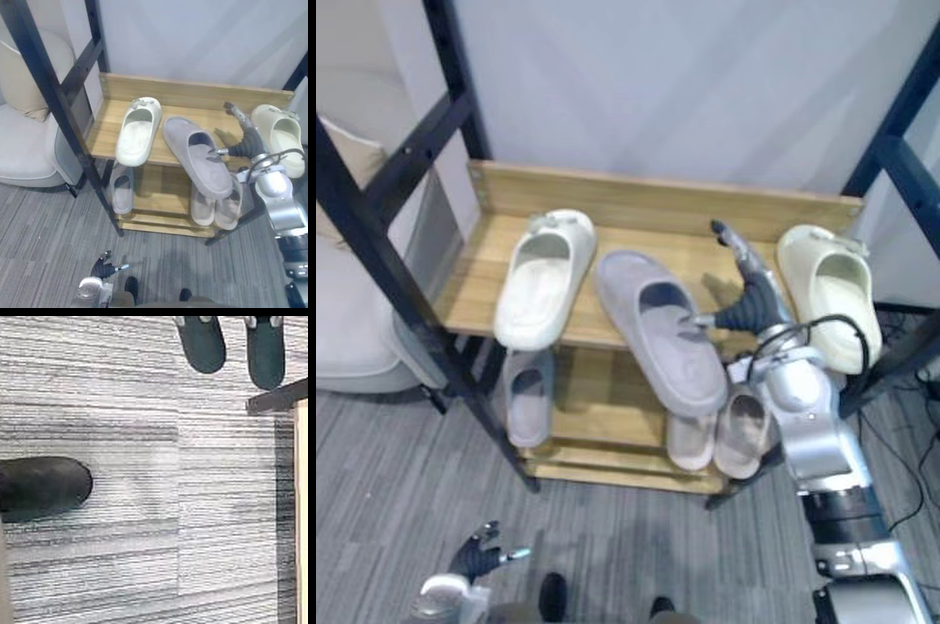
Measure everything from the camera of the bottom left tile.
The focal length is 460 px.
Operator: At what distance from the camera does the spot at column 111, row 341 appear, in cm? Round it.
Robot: 59 cm.
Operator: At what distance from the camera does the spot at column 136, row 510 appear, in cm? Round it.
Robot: 60 cm.
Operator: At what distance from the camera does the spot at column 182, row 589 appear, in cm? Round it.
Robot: 62 cm.
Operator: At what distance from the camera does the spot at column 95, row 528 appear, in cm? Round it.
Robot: 59 cm.
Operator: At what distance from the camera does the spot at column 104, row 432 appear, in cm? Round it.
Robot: 59 cm.
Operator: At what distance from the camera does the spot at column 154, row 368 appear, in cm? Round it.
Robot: 60 cm.
